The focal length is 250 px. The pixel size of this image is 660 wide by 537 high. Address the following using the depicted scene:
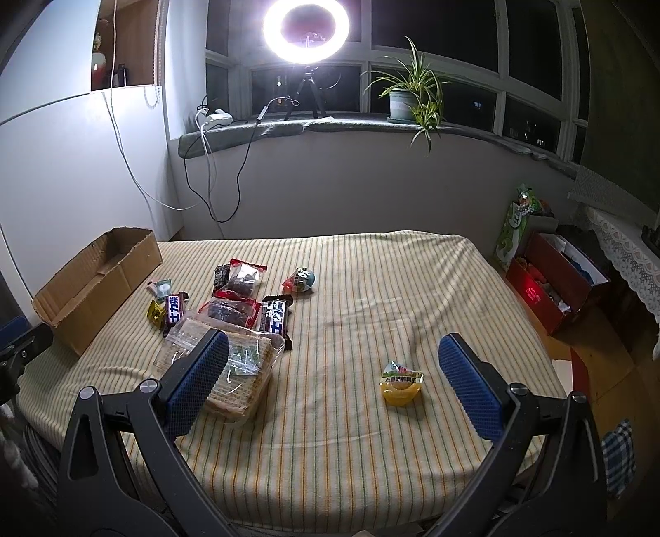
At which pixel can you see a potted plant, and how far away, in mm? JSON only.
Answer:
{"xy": [406, 98], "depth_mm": 614}

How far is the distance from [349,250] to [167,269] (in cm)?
32.3

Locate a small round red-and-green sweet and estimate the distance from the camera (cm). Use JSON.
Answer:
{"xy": [300, 280], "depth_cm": 33.7}

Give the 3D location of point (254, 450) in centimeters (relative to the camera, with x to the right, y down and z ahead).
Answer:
(-6.5, 16.0, 16.4)

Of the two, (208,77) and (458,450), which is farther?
(208,77)

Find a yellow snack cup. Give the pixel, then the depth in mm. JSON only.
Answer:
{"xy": [401, 384], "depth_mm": 207}

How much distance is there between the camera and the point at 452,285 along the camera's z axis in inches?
13.53

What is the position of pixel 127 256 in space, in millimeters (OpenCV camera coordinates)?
(-320, -8, 304)

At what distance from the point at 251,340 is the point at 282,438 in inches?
3.79

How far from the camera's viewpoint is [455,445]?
0.530 feet

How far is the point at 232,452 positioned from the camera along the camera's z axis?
159mm

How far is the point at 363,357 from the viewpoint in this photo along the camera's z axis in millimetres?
252

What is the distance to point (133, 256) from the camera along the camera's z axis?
319mm

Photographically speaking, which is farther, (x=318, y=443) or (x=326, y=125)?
(x=326, y=125)

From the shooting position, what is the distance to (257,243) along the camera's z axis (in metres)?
0.448

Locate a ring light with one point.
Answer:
[306,30]

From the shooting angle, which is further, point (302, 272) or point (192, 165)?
point (192, 165)

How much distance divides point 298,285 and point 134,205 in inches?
22.73

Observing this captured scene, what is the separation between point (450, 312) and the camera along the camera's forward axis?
30.0 cm

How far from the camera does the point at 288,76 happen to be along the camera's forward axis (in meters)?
1.167

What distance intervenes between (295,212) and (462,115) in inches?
49.17

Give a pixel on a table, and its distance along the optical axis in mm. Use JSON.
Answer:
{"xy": [371, 454], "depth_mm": 165}
